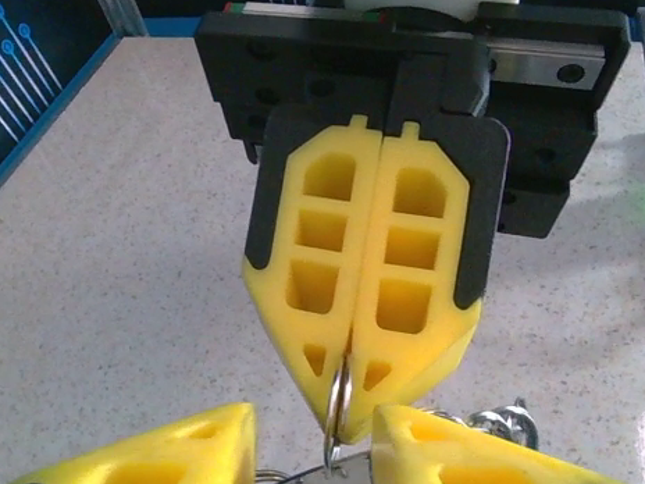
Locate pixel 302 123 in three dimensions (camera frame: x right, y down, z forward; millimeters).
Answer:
(-4, -26, 119)

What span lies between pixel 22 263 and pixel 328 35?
53.5 centimetres

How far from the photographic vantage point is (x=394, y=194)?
0.11m

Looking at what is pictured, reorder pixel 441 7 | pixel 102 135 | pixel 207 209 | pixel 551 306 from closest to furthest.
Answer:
pixel 441 7 → pixel 551 306 → pixel 207 209 → pixel 102 135

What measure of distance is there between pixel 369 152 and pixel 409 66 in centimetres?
2.2

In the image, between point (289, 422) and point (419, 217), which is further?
point (289, 422)

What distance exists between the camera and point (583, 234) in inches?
18.59

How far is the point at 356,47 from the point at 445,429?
3.25 inches

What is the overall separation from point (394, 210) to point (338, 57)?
0.128 feet

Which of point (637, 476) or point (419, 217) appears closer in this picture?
point (419, 217)

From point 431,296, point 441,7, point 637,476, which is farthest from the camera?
point 637,476

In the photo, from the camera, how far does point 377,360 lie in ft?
0.35

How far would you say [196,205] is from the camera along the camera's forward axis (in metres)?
0.57

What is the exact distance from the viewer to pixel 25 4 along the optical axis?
685 millimetres

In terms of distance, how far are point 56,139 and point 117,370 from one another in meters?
0.36

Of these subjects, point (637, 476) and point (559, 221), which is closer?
point (637, 476)

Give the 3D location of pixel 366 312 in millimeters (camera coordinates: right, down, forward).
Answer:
(9, 14, 109)

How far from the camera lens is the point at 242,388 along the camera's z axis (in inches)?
16.98

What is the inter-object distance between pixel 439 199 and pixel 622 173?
472 mm

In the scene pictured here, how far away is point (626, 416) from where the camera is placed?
37.7cm

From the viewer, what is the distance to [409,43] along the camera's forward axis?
0.12 meters

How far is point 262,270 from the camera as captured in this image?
11.3cm

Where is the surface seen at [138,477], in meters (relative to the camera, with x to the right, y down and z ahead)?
(-0.025, 0.032, 0.072)
